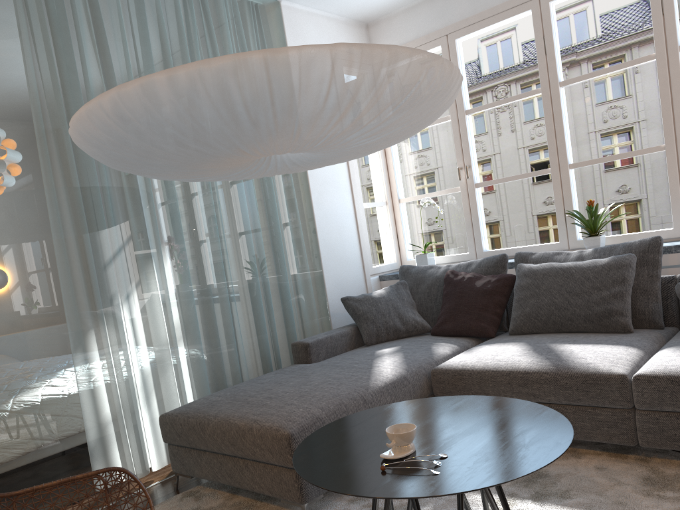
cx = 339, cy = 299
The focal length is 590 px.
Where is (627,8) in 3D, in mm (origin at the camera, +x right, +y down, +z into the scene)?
(25058, -25261, 51117)

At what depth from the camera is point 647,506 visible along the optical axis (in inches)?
82.2

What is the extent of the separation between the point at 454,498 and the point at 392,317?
61.3 inches

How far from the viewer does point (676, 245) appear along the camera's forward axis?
3247mm

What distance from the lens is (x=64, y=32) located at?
288 cm

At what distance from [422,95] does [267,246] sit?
203 cm

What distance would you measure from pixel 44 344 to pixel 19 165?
2.71 ft

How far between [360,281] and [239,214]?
120cm

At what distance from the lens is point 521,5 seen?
388 cm

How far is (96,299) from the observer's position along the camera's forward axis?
2.92 meters

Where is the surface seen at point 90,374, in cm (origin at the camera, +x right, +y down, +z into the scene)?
(-122, 37, 288)

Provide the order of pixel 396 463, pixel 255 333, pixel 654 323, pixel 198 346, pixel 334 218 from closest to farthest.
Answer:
pixel 396 463
pixel 654 323
pixel 198 346
pixel 255 333
pixel 334 218

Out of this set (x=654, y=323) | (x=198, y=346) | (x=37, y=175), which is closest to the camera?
(x=37, y=175)

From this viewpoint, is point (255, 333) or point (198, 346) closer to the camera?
point (198, 346)

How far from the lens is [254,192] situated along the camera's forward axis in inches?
147

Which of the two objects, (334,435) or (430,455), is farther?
(334,435)

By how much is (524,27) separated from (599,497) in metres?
63.6

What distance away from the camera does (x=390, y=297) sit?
389cm

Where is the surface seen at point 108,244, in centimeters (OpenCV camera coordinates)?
(-118, -28, 299)

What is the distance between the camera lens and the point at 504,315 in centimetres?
361

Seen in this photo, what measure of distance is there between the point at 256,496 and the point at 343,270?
6.55 feet

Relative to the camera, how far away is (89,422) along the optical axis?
2865mm
